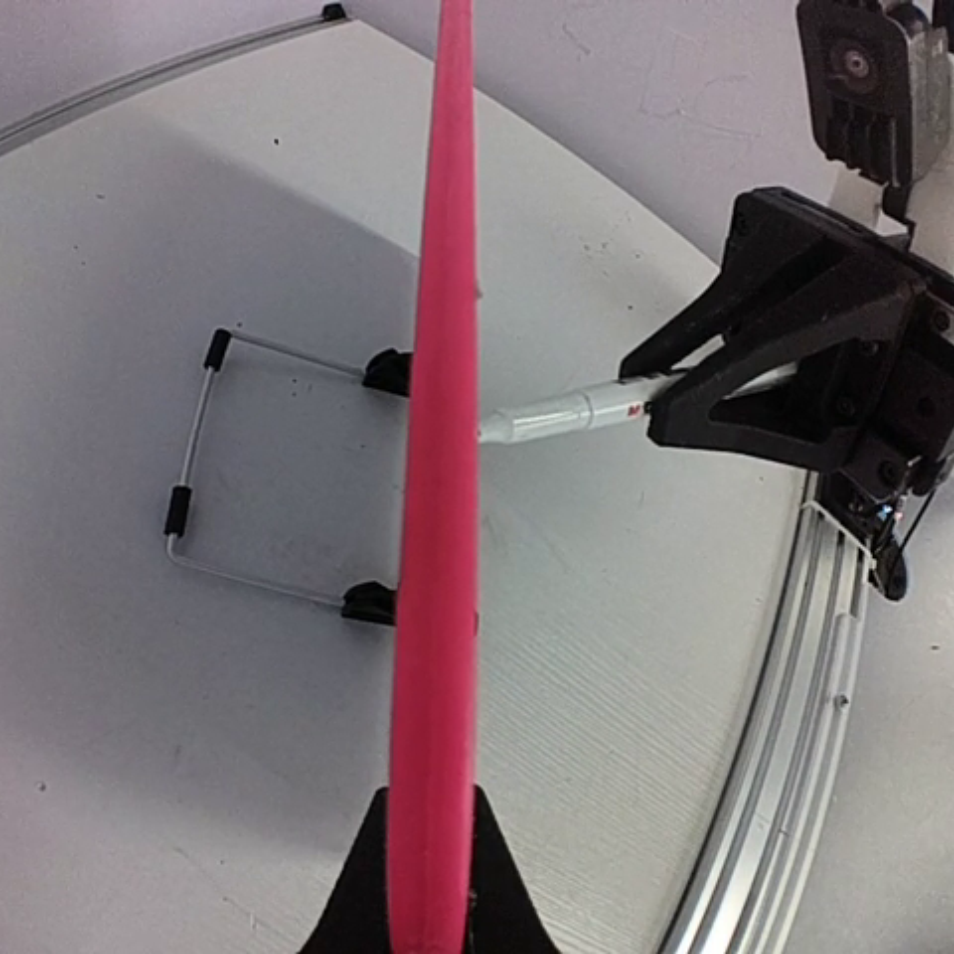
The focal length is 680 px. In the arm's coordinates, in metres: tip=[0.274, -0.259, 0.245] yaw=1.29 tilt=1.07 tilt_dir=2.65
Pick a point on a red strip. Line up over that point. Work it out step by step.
Red strip: at (434, 704)
Spot straight below the gripper: (257, 837)
Gap right in the image ~ -0.020 m (as if seen from straight overhead; perspective puts the point's pixel right of the landing spot)
Gap up in the image ~ 0.004 m
Image right, in the arm's axes = (cos(yaw), sin(yaw)) = (cos(1.29), sin(1.29)) = (0.277, 0.961)
Image up, in the arm's axes = (-sin(yaw), cos(yaw)) = (-0.961, 0.277)
Move = gap right * image right + gap up * image up = -0.020 * (0.277, 0.961) + 0.004 * (-0.961, 0.277) = (-0.009, -0.018) m
Goal = tip + move = (0.274, -0.259) + (-0.009, -0.018) = (0.265, -0.277) m
Distance to move = sqrt((-0.009)**2 + (-0.018)**2) = 0.02012 m
Lined up already (within 0.02 m)? 0.02012 >= 0.02, so no
